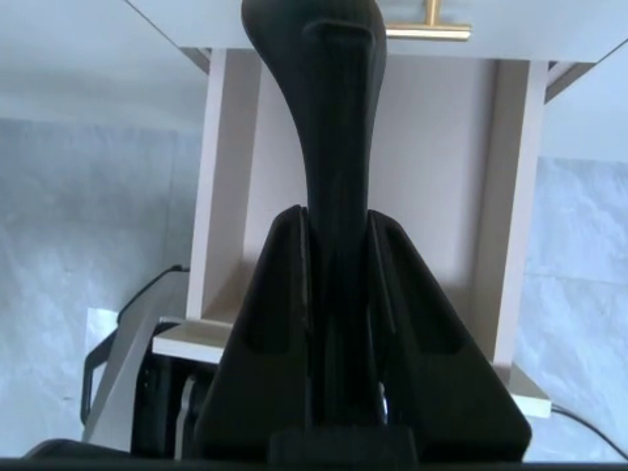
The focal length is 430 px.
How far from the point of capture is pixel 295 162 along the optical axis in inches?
23.57

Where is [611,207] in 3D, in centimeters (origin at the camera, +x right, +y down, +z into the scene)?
(60.8, -5.8, 88.3)

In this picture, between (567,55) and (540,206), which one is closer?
(567,55)

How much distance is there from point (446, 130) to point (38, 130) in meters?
1.049

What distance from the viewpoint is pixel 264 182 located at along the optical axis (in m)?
0.601

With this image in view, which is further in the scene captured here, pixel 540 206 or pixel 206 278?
pixel 540 206

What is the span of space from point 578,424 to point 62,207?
1.346m

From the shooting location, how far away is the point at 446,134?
0.590 m

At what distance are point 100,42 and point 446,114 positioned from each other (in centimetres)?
43.0

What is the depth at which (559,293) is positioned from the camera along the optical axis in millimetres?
910

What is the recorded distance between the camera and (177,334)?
18.82 inches

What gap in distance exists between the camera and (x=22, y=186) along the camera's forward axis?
1131 mm

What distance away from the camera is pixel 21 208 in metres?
1.135

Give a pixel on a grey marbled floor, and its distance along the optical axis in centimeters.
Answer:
(59,262), 113.2 centimeters

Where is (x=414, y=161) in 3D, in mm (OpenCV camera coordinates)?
(138, -102, 595)

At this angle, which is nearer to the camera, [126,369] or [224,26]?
[224,26]

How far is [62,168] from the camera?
1112 millimetres

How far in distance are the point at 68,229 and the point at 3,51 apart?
31.01 inches
